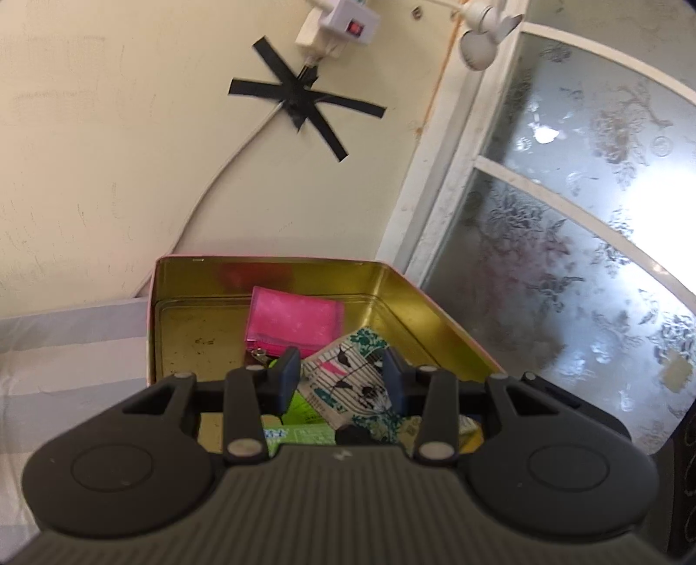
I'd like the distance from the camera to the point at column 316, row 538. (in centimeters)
About 3.8 centimeters
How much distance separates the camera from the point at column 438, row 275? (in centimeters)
About 58.5 centimeters
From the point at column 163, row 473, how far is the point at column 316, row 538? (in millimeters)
About 32 millimeters
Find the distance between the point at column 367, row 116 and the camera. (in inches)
About 16.5 inches
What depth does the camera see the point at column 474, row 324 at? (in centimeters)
About 53.8 centimeters
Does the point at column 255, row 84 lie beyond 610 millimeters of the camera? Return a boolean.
False
